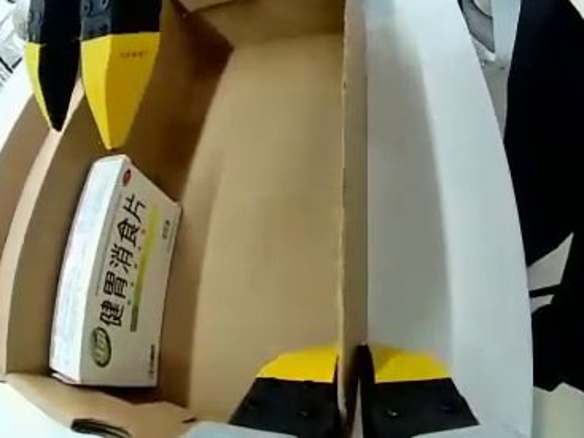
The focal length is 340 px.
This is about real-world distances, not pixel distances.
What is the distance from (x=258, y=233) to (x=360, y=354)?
4.25 inches

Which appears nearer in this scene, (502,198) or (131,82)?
(131,82)

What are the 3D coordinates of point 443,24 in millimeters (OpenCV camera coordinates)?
(120, -161, 225)

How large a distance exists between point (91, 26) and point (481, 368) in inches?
8.70

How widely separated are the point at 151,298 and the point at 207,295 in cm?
3.5

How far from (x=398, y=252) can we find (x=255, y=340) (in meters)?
0.09

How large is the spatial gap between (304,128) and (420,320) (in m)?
0.14

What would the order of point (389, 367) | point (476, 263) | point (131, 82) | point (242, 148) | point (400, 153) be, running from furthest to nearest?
point (242, 148) > point (400, 153) > point (476, 263) > point (131, 82) > point (389, 367)

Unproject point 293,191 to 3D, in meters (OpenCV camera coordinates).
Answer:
(0.001, -0.016, 0.198)

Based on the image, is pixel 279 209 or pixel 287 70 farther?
pixel 287 70

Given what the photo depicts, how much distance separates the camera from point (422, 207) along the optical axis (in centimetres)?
17.4

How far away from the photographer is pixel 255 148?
0.22 metres

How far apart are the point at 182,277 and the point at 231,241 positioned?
4.0 centimetres

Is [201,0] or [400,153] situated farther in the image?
[201,0]

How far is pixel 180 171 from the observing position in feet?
0.77

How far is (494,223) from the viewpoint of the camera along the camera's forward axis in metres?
0.16

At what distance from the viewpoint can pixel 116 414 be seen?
0.359 feet

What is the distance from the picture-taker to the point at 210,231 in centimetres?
20.6

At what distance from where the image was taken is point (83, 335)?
131 mm

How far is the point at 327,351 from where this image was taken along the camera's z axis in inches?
3.95

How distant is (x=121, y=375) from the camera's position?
15.2cm

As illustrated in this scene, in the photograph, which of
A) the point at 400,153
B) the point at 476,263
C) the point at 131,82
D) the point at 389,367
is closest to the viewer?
the point at 389,367

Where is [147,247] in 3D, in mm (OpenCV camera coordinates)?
(-85, 17, 185)
